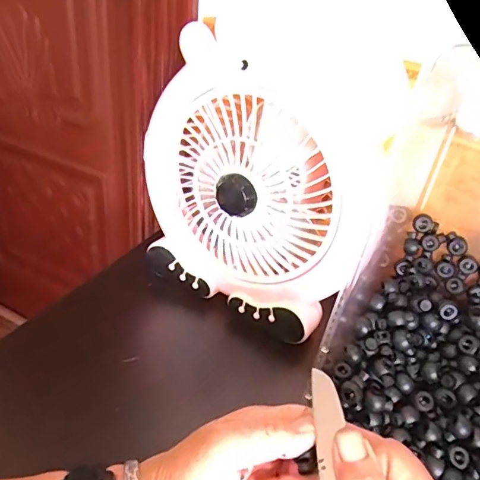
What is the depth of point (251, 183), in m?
0.39
